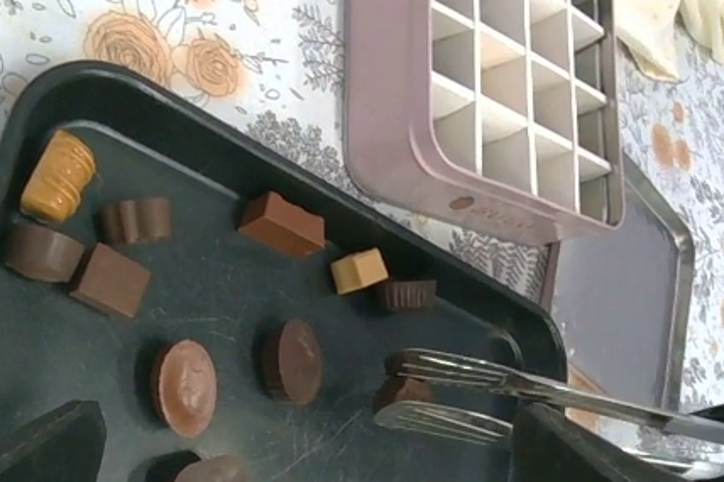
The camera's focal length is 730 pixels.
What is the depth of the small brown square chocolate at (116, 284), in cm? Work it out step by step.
Real size ≈ 2.4 cm
Opposite edges: (81, 267), (142, 297)
Size in the image = √((142 − 81)² + (297 − 267)²) = 68 px
Depth = focal length × real size ÷ size in the image = 730 × 2.4 ÷ 68 = 25.8 cm
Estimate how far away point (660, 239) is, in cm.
59.8
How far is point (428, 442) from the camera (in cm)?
39.2
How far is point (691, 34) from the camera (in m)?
0.69
